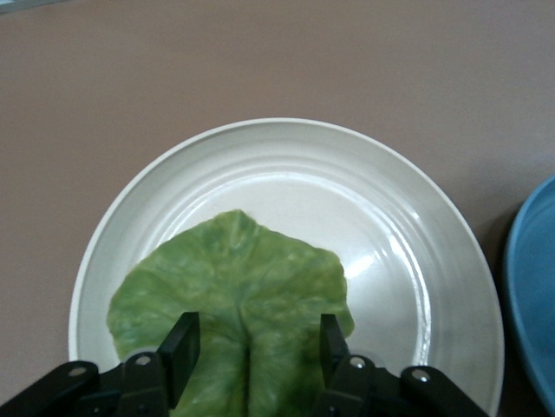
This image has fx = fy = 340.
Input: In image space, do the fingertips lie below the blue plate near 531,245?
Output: Yes.
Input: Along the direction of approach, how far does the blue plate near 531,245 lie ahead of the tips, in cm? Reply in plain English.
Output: Along the gripper's pointing direction, the blue plate near 531,245 lies ahead of the fingertips by 3.6 centimeters.
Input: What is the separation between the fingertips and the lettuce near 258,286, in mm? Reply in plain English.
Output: The gap from the gripper tips to the lettuce near 258,286 is around 29 millimeters.
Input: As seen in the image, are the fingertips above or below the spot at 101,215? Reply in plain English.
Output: In the image, the fingertips are below the spot at 101,215.
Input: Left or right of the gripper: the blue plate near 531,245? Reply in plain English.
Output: The blue plate near 531,245 is positioned to the gripper's right.
